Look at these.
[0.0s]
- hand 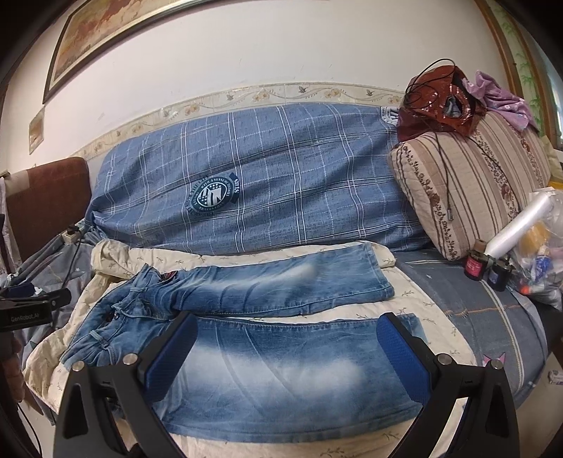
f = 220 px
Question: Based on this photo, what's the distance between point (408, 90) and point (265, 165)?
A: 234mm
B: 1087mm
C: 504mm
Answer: C

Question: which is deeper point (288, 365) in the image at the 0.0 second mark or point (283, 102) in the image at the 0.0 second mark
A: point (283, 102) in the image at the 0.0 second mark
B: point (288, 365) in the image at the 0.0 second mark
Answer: A

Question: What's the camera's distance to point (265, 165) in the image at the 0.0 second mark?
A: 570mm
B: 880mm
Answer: A

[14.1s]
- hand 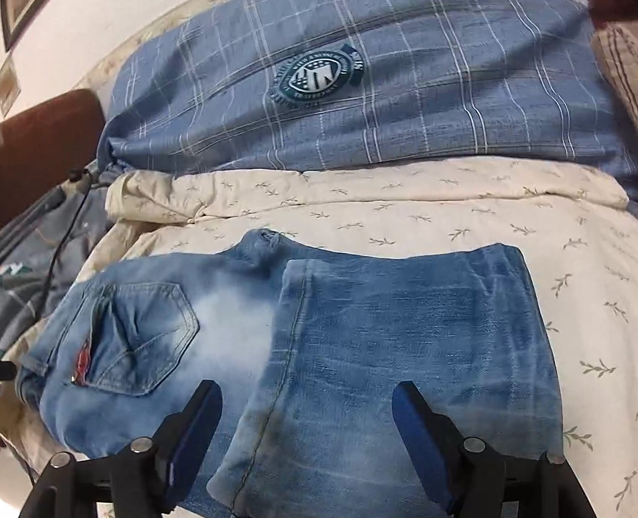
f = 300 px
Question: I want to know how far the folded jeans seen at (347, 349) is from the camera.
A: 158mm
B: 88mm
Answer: A

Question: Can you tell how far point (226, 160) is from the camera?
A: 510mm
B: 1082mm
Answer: A

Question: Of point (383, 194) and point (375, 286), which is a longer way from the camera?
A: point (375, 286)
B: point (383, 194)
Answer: B

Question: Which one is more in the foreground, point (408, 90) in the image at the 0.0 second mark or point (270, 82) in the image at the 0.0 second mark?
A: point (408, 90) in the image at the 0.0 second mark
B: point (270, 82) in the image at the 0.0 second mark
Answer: A

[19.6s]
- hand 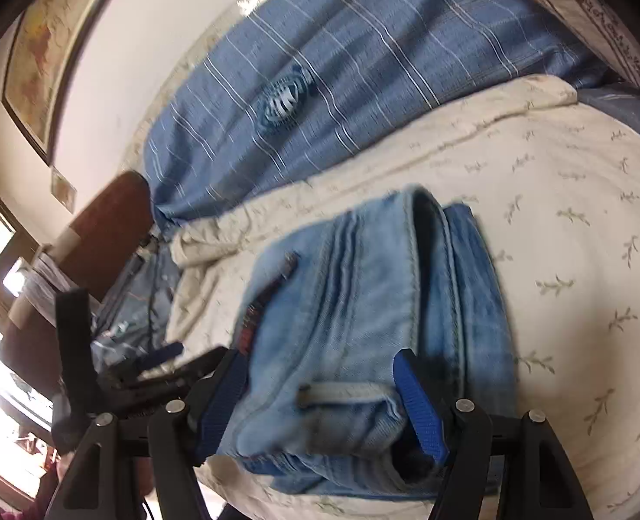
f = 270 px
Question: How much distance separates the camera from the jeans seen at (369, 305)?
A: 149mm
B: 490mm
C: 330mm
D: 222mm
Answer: A

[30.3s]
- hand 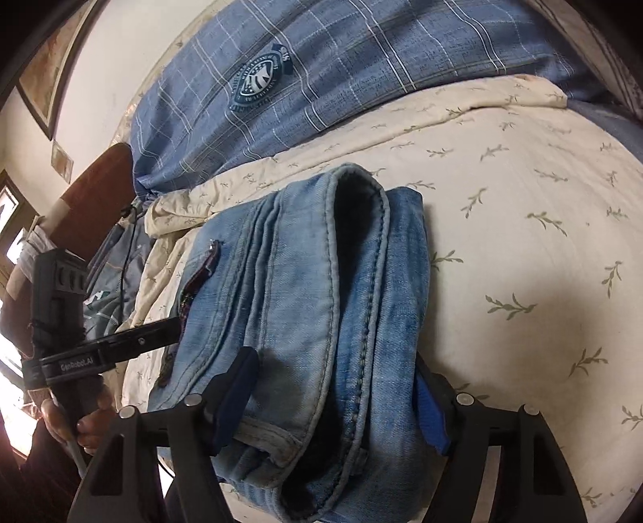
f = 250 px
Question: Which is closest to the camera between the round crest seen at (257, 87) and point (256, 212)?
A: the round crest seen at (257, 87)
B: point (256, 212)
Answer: B

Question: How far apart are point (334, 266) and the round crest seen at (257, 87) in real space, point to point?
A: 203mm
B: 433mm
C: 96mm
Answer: B

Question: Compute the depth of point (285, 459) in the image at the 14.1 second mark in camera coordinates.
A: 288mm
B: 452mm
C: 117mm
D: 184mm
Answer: C

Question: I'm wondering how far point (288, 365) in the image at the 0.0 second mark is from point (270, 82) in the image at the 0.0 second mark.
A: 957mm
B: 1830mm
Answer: A

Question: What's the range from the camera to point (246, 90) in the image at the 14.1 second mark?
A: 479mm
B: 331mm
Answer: A

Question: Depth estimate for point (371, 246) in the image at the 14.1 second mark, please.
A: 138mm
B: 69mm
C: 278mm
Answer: C

